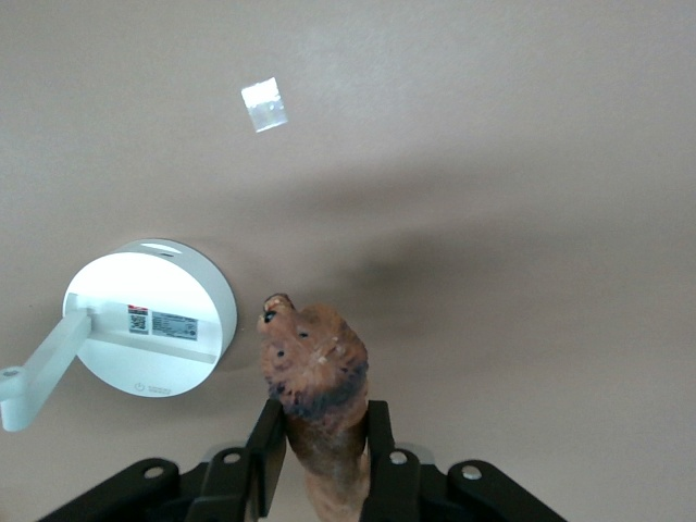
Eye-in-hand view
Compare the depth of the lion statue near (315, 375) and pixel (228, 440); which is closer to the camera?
lion statue near (315, 375)

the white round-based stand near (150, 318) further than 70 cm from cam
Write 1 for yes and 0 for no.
0

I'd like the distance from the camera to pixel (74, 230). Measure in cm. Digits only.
31.9

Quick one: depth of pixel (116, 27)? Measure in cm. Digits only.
27.4

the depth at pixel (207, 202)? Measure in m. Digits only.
0.310

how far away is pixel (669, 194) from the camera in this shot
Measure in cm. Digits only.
29.8

